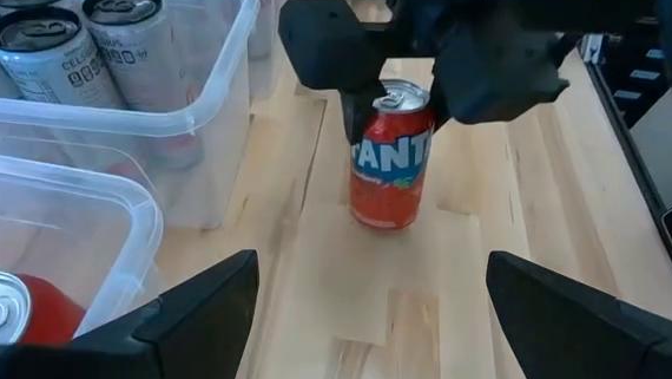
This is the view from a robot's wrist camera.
The side offset from the fingertips to the red soda can located at (390,155) works out to 1.1 inches right.
The approach-axis offset between the TCP and the red soda can located at (390,155) is 7.2 inches.
